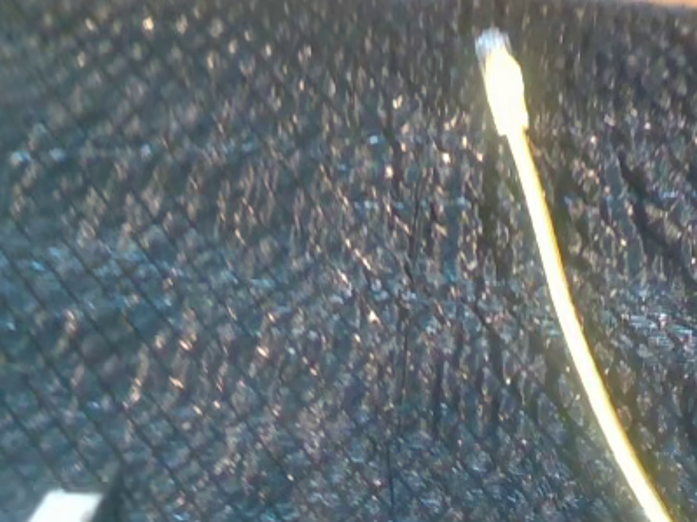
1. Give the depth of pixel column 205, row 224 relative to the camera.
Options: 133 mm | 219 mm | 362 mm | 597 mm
362 mm
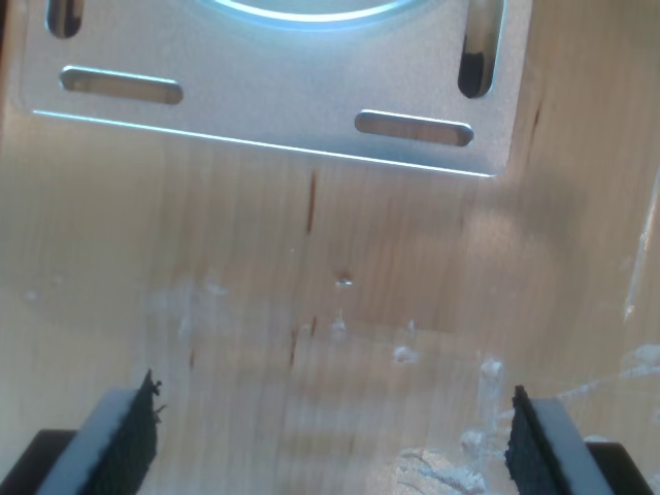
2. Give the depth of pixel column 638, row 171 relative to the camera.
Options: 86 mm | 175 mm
175 mm
